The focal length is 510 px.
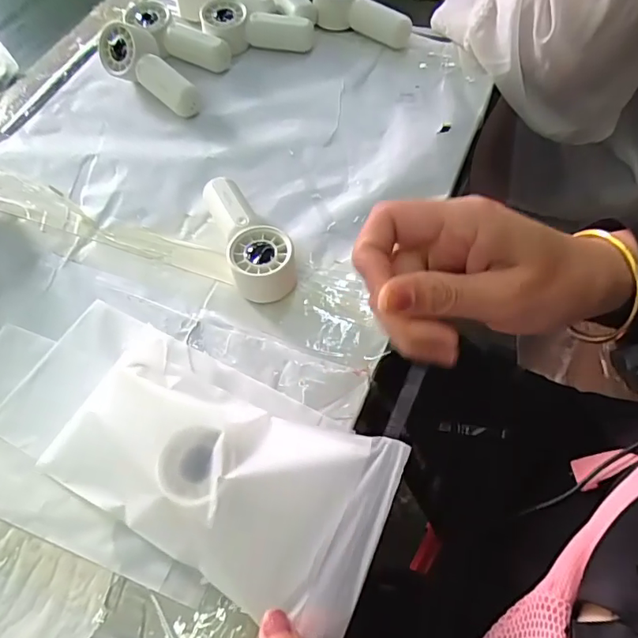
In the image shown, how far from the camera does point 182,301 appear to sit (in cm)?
37.3

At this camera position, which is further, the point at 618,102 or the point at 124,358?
the point at 618,102

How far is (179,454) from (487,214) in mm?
209

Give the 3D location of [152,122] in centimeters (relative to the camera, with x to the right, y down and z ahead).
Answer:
(-15.6, -18.4, 47.5)

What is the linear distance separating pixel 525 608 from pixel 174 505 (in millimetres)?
217

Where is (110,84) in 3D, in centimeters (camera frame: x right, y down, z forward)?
(-20.5, -23.1, 49.9)

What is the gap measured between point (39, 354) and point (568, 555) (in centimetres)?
36.7

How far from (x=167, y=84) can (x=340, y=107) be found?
0.160m

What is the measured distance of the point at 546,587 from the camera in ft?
0.982

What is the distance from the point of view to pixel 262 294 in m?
0.370

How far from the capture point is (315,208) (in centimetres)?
41.6

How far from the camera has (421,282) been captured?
0.240m

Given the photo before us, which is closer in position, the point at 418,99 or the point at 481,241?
the point at 481,241

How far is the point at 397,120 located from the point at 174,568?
1.319 ft

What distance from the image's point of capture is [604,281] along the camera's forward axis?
0.824ft

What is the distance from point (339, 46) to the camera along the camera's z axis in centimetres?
52.6

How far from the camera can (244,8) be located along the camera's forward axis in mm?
510

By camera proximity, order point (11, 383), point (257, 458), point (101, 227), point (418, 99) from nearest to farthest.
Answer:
point (257, 458) < point (11, 383) < point (101, 227) < point (418, 99)

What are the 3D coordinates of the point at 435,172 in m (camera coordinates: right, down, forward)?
(0.100, -0.126, 0.433)

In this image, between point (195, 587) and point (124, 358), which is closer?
point (195, 587)

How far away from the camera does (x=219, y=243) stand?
39.9 centimetres

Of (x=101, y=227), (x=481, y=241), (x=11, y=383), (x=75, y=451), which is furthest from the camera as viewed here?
(x=101, y=227)

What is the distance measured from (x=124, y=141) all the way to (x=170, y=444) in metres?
0.302
